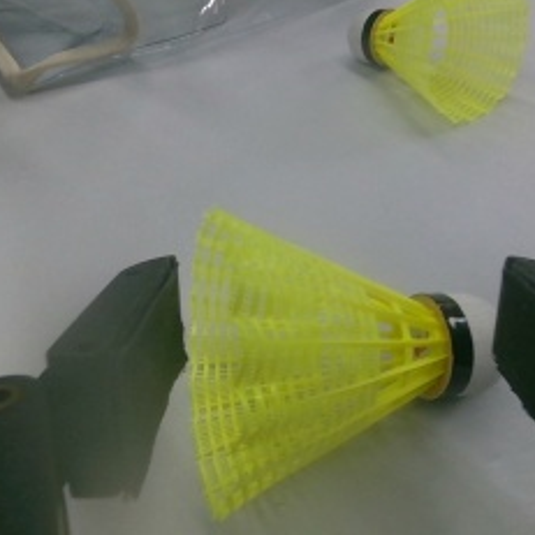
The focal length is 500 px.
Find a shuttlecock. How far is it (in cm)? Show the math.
Position in the image: (448, 40)
Opposite edges: (353, 50), (522, 50)
Size in the image = 522 - 353 = 169 px
Real size: about 7.9 cm
Depth = focal length * real size / size in the image = 500 * 7.9 / 169 = 23.4 cm
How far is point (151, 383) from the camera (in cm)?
8.1
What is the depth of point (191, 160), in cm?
21.1
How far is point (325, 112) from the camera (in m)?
0.233
